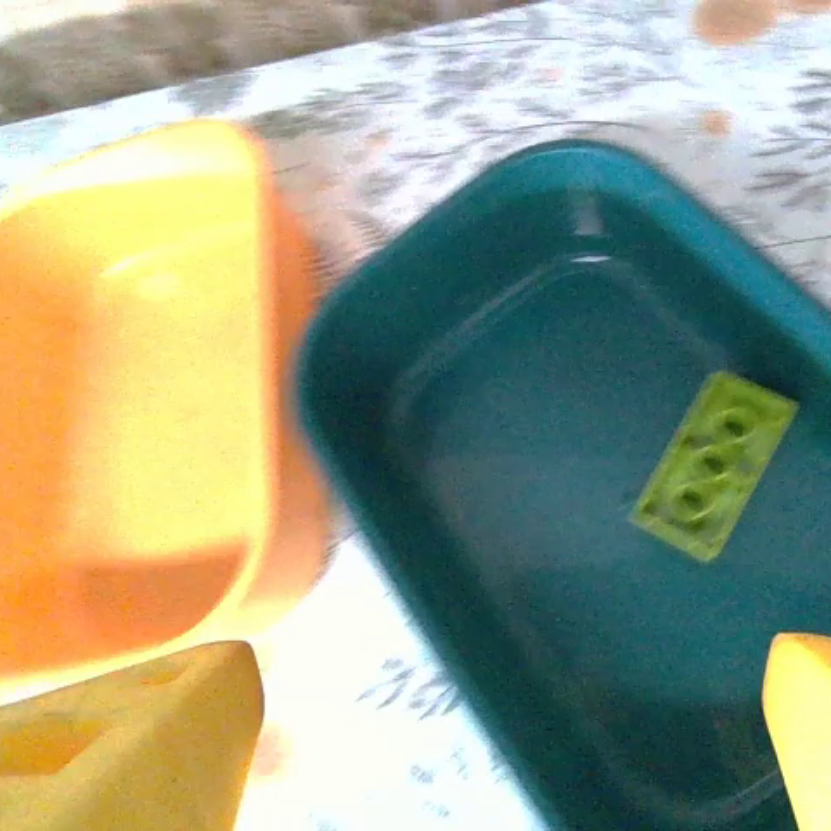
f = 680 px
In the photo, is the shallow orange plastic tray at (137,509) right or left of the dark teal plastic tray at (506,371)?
Left.
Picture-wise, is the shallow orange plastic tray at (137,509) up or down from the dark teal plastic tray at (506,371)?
Down.
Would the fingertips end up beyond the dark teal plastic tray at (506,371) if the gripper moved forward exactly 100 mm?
No.
